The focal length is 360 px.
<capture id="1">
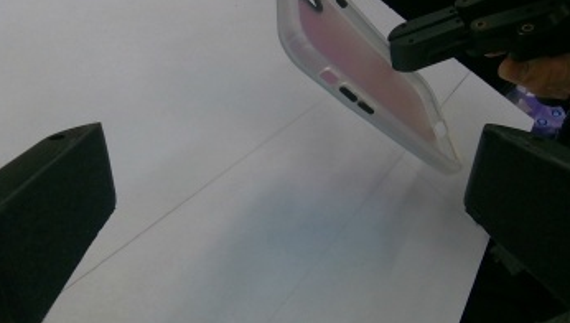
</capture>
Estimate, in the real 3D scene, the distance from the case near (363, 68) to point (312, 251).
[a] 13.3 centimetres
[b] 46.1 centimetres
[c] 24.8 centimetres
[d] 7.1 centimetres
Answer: a
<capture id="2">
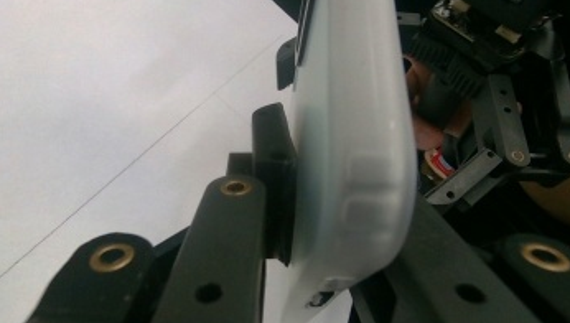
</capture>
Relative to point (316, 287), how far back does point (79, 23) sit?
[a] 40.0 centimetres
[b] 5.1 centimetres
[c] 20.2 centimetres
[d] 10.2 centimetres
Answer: c
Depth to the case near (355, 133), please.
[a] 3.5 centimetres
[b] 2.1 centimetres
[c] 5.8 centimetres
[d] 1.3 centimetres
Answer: c
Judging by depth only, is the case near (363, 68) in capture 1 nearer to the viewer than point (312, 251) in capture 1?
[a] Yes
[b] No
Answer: a
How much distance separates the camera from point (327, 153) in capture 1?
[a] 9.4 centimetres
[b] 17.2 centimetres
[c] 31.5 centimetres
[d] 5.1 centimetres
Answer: c
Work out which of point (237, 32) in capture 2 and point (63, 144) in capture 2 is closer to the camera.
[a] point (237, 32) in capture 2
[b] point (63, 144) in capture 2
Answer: b
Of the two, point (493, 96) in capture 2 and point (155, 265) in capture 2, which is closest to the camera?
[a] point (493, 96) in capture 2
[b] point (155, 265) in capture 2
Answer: b
